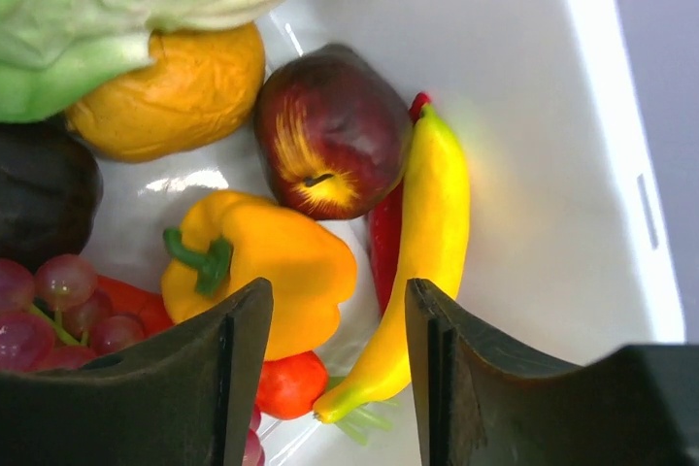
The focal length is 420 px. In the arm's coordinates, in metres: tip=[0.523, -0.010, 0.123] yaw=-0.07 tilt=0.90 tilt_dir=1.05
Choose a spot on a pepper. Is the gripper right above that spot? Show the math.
Pepper: at (261, 240)
Going straight down, the gripper lands at: (298, 270)
Gap right in the picture ≈ -0.016 m
Gap up in the picture ≈ 0.013 m
Picture right, in the arm's axes = (cos(yaw), sin(yaw)) = (cos(-0.07), sin(-0.07)) = (0.998, -0.070)
Picture up, in the arm's axes = (-sin(yaw), cos(yaw)) = (0.070, 0.998)
Move = gap right × picture right + gap up × picture up = -0.016 × (0.998, -0.070) + 0.013 × (0.070, 0.998) = (-0.015, 0.014) m
Goal = tip + move = (0.523, -0.010) + (-0.015, 0.014) = (0.508, 0.004) m
Distance to move = √((-0.015)² + 0.014²) = 0.021 m
Lined up (within 0.02 m)? 0.021 ≥ 0.02, so no
